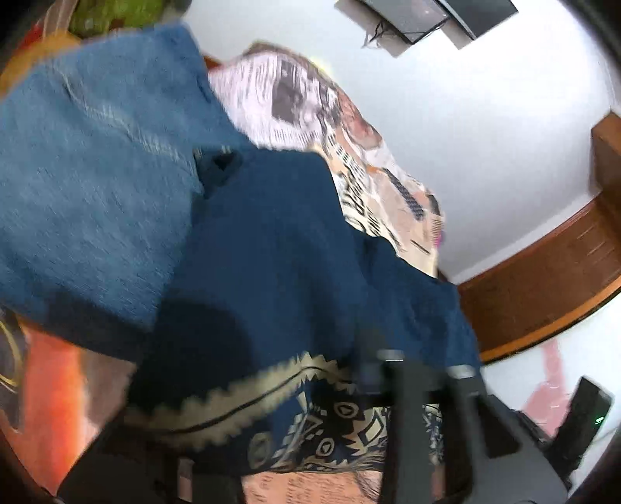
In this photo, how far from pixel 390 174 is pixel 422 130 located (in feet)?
2.861

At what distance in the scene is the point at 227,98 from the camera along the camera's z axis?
0.287 meters

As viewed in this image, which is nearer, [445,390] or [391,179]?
[445,390]

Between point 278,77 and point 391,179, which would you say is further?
point 391,179

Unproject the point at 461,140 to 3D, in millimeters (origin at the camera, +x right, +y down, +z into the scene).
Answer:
(896, -659, 1095)

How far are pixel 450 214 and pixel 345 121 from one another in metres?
1.410

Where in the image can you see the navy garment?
[279,240]

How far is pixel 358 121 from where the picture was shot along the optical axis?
1.802 feet

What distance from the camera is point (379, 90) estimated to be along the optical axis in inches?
39.23

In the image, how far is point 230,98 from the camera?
0.953 ft

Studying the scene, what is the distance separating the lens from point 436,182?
1.367m

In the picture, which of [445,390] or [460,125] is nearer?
[445,390]

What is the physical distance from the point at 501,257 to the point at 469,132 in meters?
1.282

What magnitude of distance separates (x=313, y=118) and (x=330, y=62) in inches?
33.88

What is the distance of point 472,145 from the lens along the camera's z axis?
1.094 metres

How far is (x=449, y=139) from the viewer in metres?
1.116

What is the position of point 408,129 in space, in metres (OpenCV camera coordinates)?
(0.550, -0.691, 1.135)

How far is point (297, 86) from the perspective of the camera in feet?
1.255
